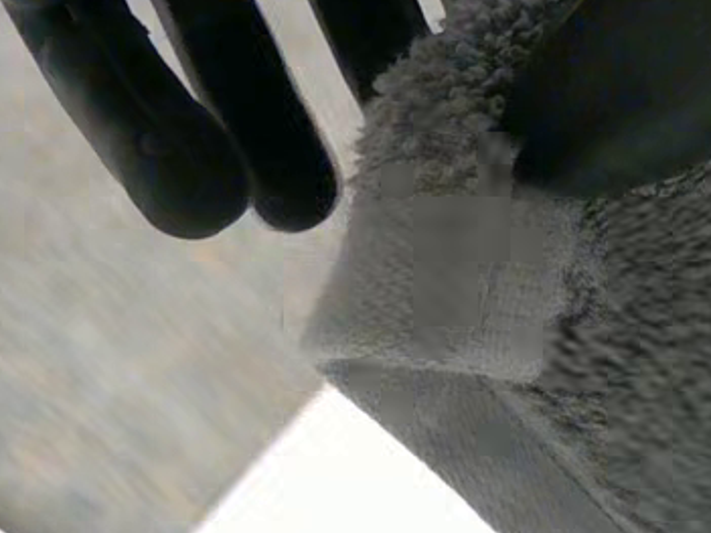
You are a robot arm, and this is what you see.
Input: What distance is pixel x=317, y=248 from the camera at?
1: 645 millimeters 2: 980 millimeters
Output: 1
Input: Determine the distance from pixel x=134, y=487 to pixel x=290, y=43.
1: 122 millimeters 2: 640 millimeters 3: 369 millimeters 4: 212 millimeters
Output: 3
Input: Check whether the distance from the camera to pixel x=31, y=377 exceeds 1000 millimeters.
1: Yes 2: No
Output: 2
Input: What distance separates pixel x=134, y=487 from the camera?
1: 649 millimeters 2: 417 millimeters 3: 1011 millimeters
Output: 1
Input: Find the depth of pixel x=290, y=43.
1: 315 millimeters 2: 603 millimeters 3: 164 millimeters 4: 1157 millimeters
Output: 2
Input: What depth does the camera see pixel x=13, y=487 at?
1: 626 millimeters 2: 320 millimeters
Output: 1
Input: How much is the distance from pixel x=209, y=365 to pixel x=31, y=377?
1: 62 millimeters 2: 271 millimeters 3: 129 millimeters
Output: 3
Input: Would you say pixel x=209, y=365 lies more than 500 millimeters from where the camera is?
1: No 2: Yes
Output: 2
